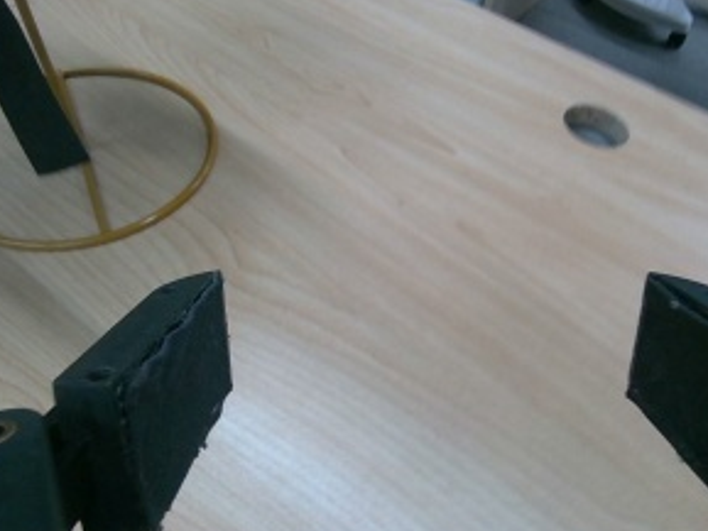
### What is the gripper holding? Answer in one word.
Nothing.

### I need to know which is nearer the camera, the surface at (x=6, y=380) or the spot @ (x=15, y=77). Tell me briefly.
The spot @ (x=15, y=77), by the look of it.

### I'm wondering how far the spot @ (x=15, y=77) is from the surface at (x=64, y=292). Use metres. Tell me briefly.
Roughly 0.137 m in a straight line.

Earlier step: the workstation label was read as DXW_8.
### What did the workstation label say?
The workstation label said DXW_8.

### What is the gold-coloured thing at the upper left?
It is a round wire frame, with a bar running across its ring.

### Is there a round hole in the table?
Yes, there is.

